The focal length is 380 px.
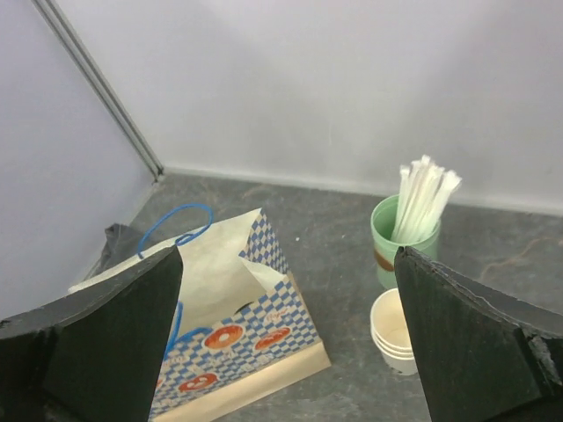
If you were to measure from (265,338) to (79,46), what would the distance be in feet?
2.606

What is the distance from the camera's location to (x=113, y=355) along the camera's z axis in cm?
9.4

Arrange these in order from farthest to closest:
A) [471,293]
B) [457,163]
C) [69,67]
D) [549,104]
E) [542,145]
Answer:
[69,67] > [457,163] > [542,145] > [549,104] > [471,293]

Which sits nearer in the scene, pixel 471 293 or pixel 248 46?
pixel 471 293

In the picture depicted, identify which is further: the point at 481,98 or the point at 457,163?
the point at 457,163

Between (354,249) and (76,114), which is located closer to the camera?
(354,249)

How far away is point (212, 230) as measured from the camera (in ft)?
1.687

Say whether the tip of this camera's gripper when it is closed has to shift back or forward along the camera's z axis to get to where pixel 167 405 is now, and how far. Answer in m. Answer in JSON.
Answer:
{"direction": "forward", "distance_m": 0.373}

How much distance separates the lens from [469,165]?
73.3cm

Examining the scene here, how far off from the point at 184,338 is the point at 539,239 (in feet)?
2.090

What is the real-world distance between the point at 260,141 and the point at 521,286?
1.986 feet

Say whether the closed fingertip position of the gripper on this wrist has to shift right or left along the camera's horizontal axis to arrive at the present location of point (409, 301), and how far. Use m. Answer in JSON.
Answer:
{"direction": "right", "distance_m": 0.042}

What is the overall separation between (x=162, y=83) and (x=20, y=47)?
0.912ft

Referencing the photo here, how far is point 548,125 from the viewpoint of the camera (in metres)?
0.613

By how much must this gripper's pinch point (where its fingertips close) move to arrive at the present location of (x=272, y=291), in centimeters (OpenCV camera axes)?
(-1.2, 7.3, 28.0)

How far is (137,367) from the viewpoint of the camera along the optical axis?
0.108 metres

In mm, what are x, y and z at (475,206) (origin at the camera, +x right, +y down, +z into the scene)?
(396, -10, 762)

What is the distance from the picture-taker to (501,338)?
7.3 centimetres

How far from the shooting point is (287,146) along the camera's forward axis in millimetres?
883

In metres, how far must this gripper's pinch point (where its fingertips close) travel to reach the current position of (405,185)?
0.495

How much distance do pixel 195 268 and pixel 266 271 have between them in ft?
0.495

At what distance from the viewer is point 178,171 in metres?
1.092

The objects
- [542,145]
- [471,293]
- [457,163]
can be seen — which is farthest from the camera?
[457,163]

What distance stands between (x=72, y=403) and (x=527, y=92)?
0.707m

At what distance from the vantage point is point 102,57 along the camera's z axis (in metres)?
0.890

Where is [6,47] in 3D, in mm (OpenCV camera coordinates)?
(-543, -323, 760)

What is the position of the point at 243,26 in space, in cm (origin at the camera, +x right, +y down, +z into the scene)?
(-6.9, -33.6, 69.4)
